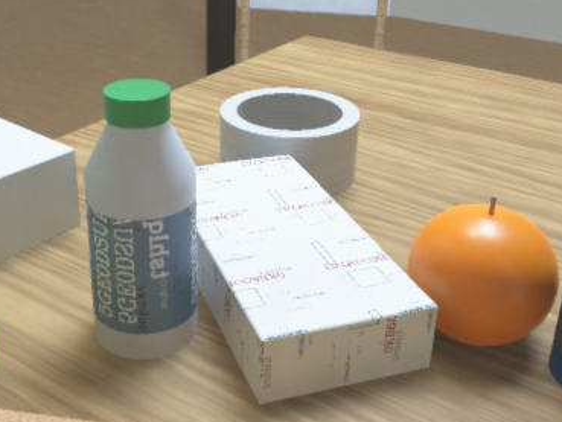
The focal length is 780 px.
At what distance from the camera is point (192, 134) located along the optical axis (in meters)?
0.64

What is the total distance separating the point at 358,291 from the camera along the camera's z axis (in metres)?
0.38

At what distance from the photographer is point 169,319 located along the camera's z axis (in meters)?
0.38

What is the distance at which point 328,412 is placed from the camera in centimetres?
35.7

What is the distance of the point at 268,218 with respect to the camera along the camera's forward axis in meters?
0.44

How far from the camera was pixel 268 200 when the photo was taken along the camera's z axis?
18.02 inches
